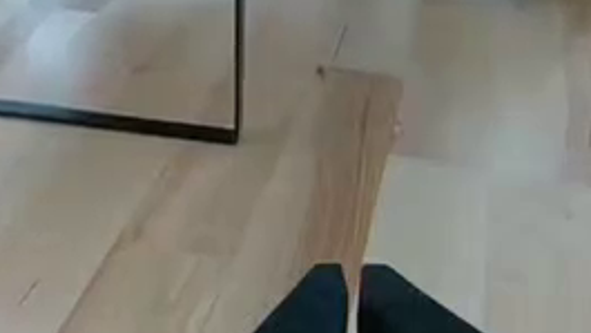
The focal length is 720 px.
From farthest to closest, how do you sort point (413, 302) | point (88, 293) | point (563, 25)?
point (563, 25) > point (88, 293) > point (413, 302)

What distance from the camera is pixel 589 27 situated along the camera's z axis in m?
0.449

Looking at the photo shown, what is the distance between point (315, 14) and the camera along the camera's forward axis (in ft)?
1.441

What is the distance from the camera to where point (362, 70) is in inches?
15.31

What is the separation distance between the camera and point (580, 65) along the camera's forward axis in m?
0.405

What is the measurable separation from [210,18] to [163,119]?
4.34 inches

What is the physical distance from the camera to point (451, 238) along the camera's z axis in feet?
0.939

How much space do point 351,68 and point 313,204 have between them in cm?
11.8

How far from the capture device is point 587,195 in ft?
1.026

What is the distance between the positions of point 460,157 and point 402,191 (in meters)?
0.040

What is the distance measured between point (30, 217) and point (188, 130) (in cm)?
8.4

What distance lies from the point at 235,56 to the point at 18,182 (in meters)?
0.128

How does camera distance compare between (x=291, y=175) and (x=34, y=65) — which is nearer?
(x=291, y=175)

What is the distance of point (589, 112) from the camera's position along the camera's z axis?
367mm

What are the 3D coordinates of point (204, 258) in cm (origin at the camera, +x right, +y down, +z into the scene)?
(-3.4, 3.4, 27.1)

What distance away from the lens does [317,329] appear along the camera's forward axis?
0.081 metres

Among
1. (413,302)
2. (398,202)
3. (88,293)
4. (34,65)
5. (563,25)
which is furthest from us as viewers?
(563,25)

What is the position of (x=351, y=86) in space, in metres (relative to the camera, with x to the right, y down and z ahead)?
(0.029, -0.042, 0.375)

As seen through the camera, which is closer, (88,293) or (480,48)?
(88,293)

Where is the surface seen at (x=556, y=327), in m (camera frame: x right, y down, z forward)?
(0.091, 0.056, 0.252)

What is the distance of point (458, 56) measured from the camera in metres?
0.406

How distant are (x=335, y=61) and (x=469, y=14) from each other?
11.2 cm

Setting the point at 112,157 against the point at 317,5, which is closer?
the point at 112,157
